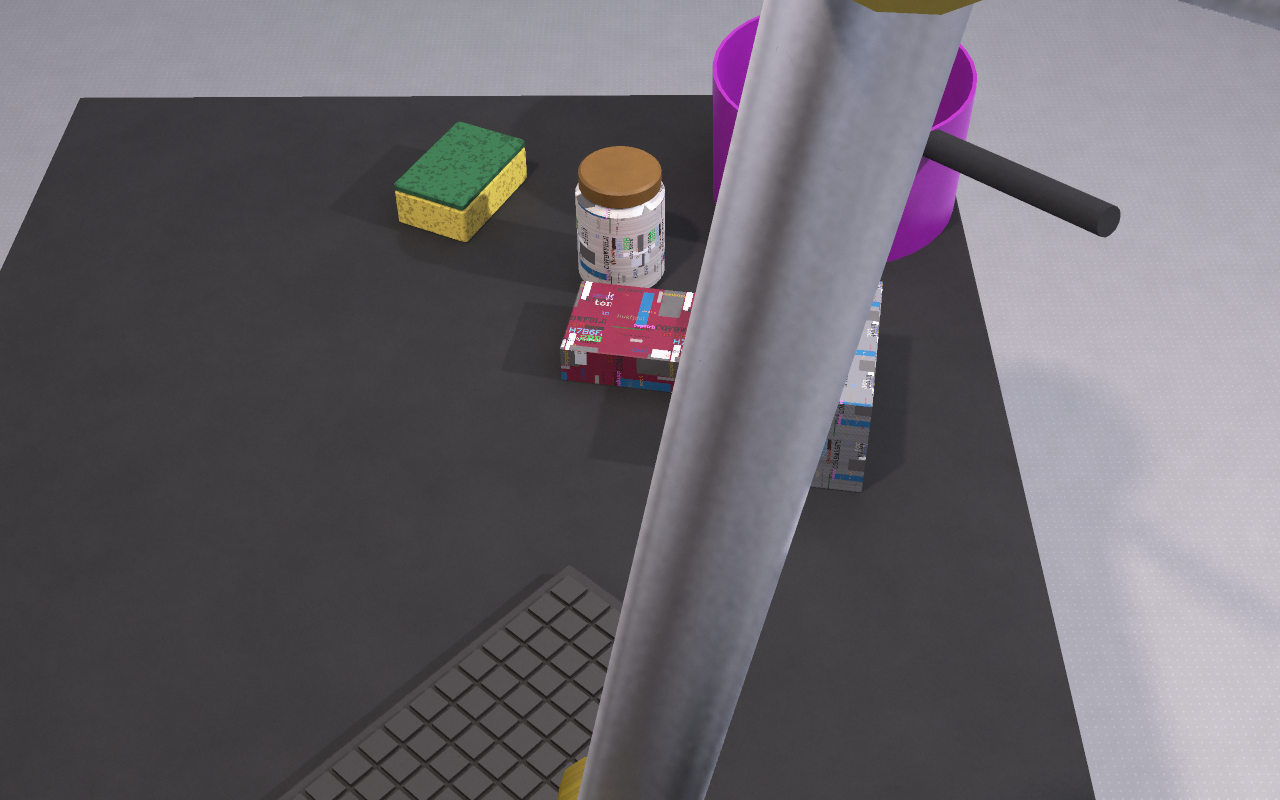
What distance separates the box at <625, 336> from the jar at <620, 217>?
0.3 ft
Distance, the spot at pixel <1237, 412> to the sponge at <461, 181>?
4.6 ft
Judge whether the spot at pixel <1237, 412> lies more than 16 ft away from the camera. (Y/N)
N
In this picture, how far from the camera is the jar at <620, 217>?
3.8 ft
What is the distance between the camera and the spot at pixel <961, 129>?
3.9 ft
